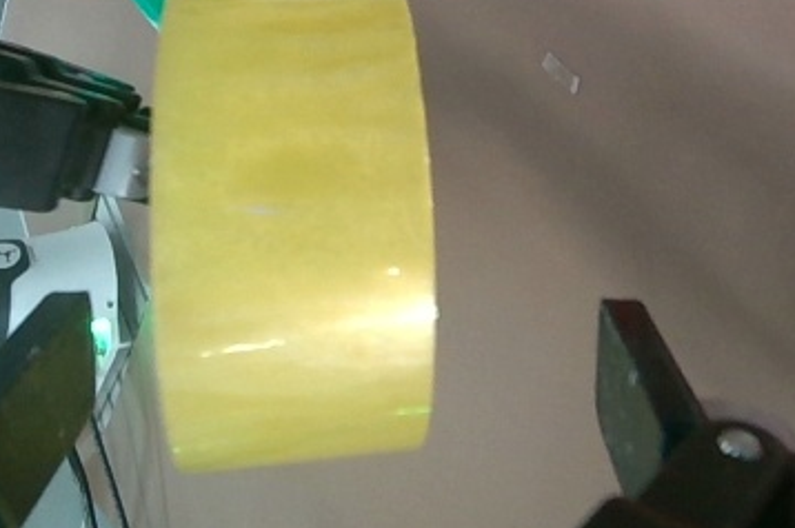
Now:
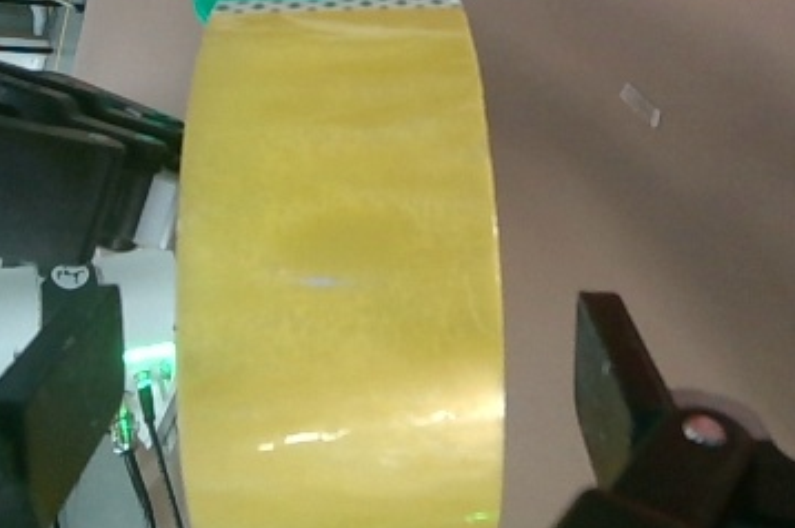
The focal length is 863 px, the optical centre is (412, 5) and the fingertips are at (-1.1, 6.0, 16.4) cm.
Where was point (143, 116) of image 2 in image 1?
[95, 80]
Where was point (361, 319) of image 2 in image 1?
[313, 236]
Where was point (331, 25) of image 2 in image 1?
out of view
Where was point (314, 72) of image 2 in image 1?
[268, 26]
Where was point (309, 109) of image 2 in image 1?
[264, 59]
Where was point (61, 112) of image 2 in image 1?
[23, 72]
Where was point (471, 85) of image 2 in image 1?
[406, 40]
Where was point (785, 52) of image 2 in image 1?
[692, 22]
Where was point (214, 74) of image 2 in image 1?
[179, 28]
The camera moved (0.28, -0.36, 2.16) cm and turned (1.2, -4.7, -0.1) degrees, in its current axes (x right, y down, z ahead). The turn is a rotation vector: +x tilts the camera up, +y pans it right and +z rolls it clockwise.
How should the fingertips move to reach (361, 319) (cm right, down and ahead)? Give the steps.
Match in image 1: (313, 236)
Lens distortion: small
With the camera's turn undone = (313, 236) rotated by (-1.2, 4.7, 0.1) degrees = (383, 254)
Parallax in y = 254 − 319 = -65 px
Pixels from centre = 254 − 5 = 249 px
Depth = (focal length × move down − pixels from centre × move ahead) ÷ parallax = (863 × (-0.36) − 249 × 2.16) ÷ (-65) = (-310.68 − 537.84) ÷ (-65) = -848.52 ÷ (-65) = 13.1 cm
Right of the camera = (x − centre x) × depth ÷ focal length = (361 − 412) × 13.1 ÷ 863 = -0.8 cm
Down from the camera = (y − centre y) × depth ÷ focal length = (319 − 5) × 13.1 ÷ 863 = 4.8 cm
From the fingertips = (right, down, depth) − fingertips = (-0.8, 4.8, 13.1) − (-1.1, 6.0, 16.4) = (0.3, -1.2, -3.3) cm
Would closing now pinch that exact spot? maybe
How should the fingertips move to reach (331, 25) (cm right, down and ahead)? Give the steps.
Match in image 1: out of view, so can't triangulate
Depth ≈ 15.8 cm
Right of the camera = (x − centre x) × depth ÷ focal length = (331 − 412) × 15.8 ÷ 863 = -1.5 cm
Down from the camera = (y − centre y) × depth ÷ focal length = (25 − 5) × 15.8 ÷ 863 = 0.4 cm
From the fingertips = (right, down, depth) − fingertips = (-1.5, 0.4, 15.8) − (-1.1, 6.0, 16.4) = (-0.4, -5.6, -0.6) cm
Would closing now pinch that exact spot? no
